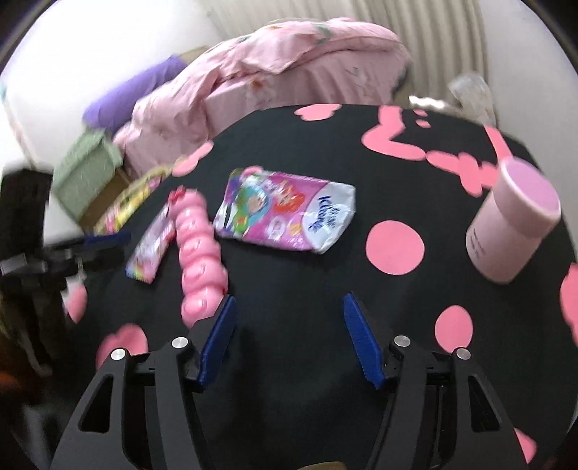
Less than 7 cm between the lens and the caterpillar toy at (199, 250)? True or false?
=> False.
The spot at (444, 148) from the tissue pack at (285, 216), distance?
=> 20.2 cm.
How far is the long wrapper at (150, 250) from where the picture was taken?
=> 18.1 cm.
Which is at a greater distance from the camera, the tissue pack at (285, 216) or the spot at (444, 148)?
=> The spot at (444, 148).
